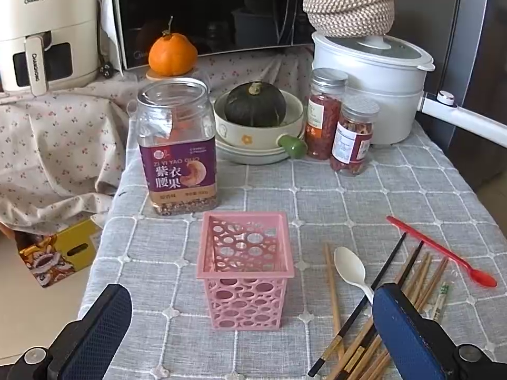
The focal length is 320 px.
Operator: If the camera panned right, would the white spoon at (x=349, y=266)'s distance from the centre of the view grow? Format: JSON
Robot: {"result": "no"}
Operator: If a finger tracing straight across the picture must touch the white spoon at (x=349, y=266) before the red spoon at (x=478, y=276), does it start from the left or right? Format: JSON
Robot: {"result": "left"}
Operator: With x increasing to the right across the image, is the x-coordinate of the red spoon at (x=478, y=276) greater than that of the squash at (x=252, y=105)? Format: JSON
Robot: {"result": "yes"}
